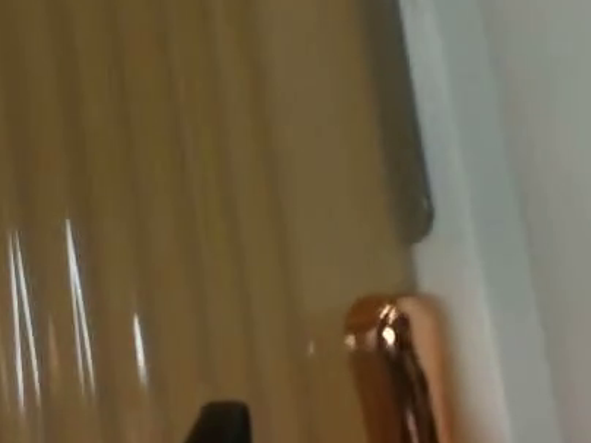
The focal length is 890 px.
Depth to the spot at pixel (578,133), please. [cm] About 24.7 cm.
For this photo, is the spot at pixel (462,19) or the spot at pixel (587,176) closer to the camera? The spot at pixel (462,19).
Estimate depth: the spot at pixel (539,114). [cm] About 24.0 cm.
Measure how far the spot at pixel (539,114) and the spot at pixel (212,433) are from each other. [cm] About 15.8 cm.
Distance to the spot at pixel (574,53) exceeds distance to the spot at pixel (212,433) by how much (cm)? About 14.2 cm.
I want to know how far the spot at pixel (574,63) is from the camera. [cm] About 25.3 cm.
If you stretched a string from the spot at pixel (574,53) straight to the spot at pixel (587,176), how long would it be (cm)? About 3.6 cm.
